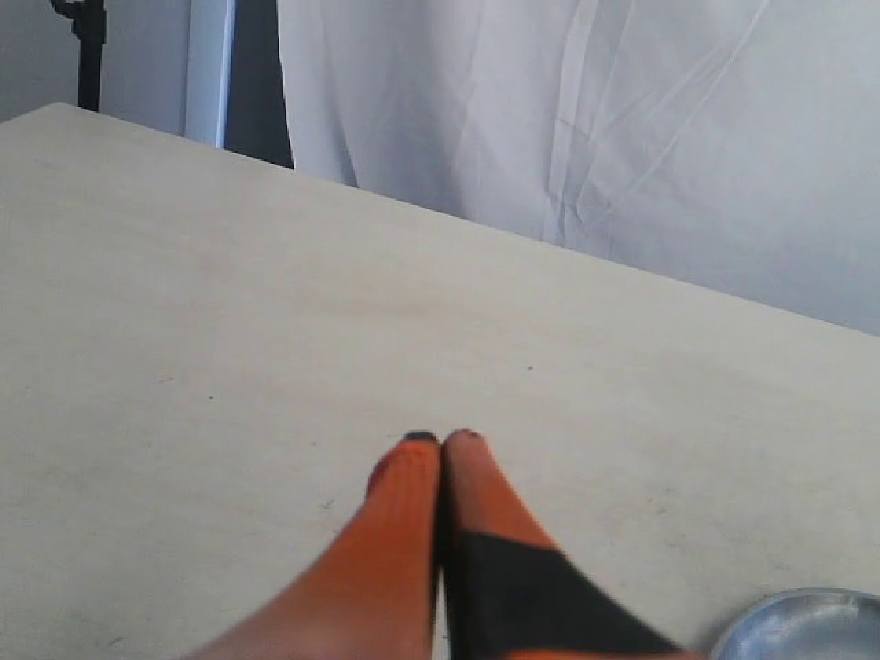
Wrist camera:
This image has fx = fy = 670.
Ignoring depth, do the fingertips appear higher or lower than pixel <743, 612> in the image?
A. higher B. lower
A
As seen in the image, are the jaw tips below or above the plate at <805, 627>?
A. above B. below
A
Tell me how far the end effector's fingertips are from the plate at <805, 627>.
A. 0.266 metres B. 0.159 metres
A
